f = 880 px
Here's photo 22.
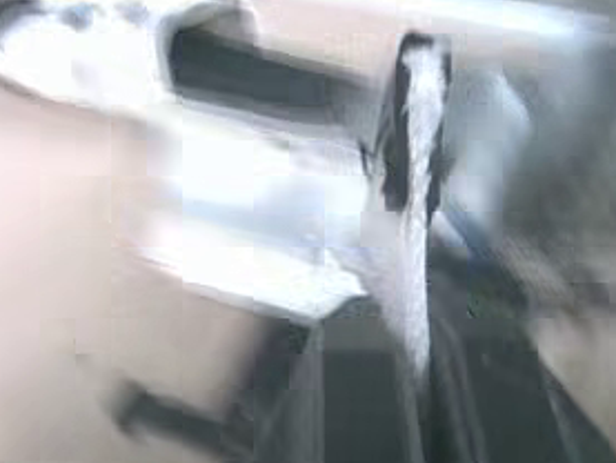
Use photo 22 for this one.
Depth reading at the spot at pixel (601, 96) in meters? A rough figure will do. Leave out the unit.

0.24

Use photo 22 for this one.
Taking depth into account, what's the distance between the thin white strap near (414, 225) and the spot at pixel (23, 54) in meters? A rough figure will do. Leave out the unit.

0.47

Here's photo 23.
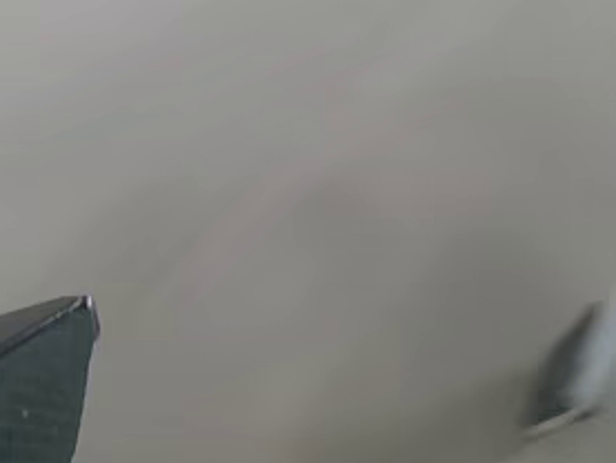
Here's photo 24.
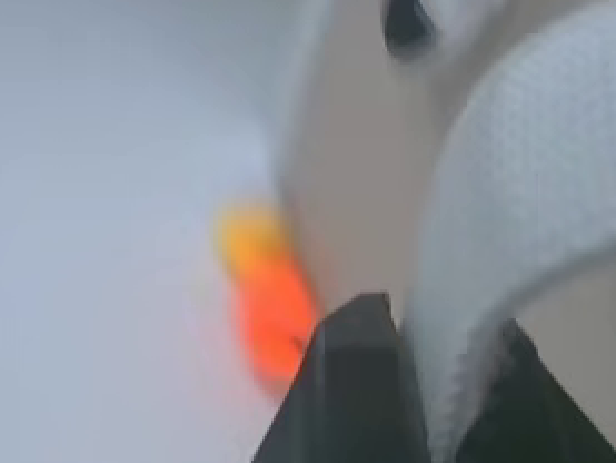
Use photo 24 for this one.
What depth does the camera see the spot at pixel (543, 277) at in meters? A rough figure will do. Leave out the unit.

0.06

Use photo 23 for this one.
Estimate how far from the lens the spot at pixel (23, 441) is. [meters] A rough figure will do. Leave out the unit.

0.08

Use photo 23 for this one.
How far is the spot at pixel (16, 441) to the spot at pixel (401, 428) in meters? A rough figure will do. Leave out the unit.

0.07

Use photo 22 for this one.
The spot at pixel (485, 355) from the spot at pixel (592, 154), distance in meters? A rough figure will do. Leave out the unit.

0.18

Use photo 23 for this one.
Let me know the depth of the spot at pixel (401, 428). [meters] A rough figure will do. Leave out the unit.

0.13

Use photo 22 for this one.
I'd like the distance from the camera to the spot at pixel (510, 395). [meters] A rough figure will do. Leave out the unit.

0.07

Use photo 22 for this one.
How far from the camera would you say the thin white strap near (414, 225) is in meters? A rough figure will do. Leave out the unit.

0.08

